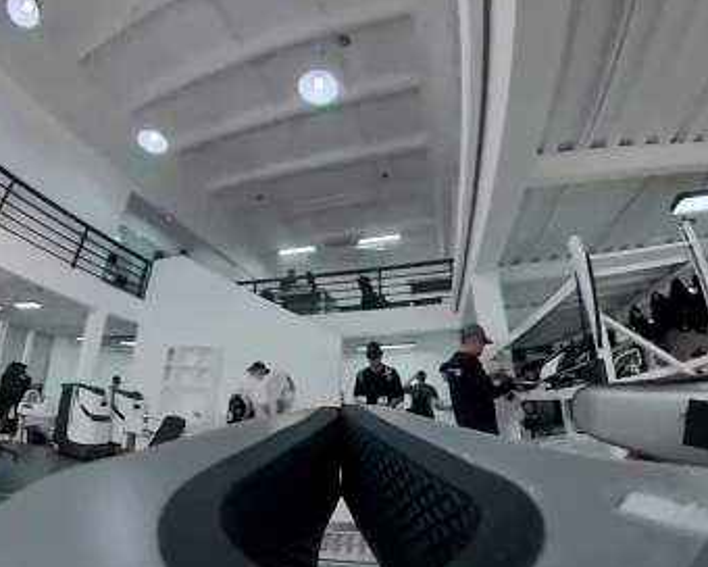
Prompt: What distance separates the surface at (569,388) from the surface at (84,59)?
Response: The distance is about 7.51 m.

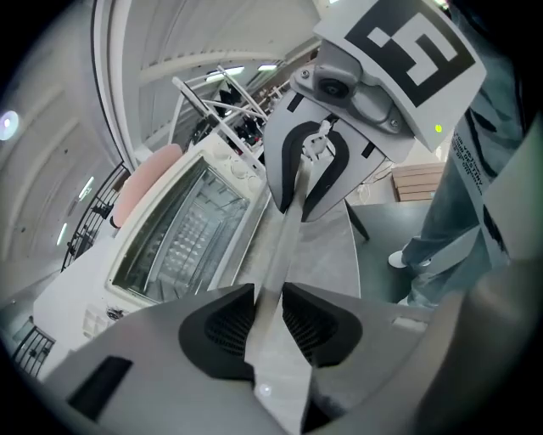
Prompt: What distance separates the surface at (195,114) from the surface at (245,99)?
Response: The distance is about 0.67 m.

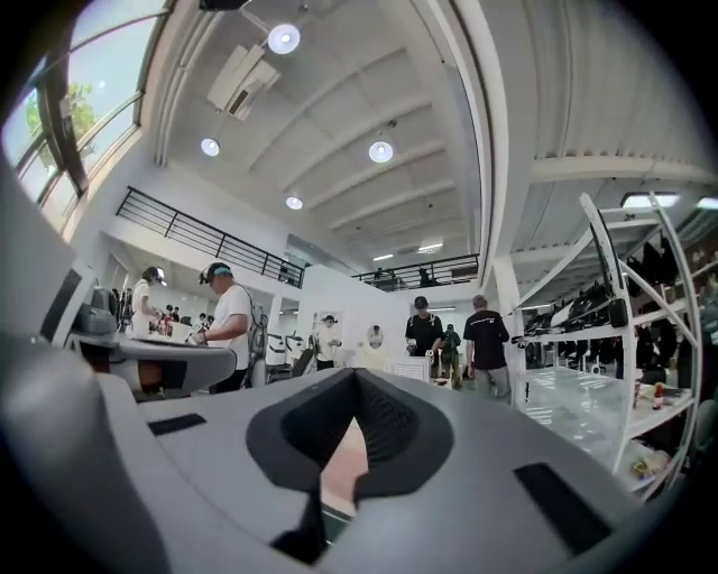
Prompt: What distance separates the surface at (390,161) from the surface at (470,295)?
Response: The distance is about 4.54 m.

